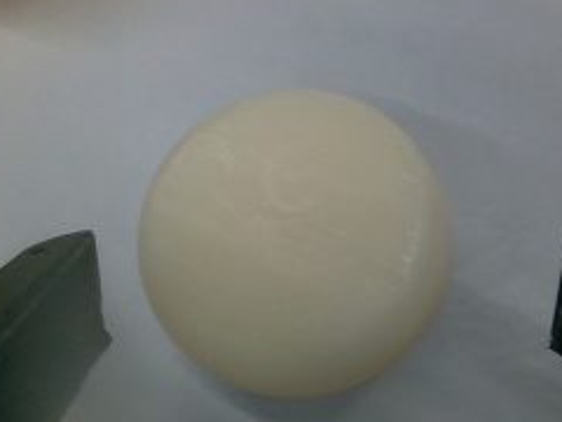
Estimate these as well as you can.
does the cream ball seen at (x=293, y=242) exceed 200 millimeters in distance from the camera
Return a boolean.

false

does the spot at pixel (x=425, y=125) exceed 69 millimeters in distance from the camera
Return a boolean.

true

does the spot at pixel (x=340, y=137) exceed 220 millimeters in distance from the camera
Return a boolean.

false

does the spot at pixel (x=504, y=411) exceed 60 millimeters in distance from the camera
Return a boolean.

true

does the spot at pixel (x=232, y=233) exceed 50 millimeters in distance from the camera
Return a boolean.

true

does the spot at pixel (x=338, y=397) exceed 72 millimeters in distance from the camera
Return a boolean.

true

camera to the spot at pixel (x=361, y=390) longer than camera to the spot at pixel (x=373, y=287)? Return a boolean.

true

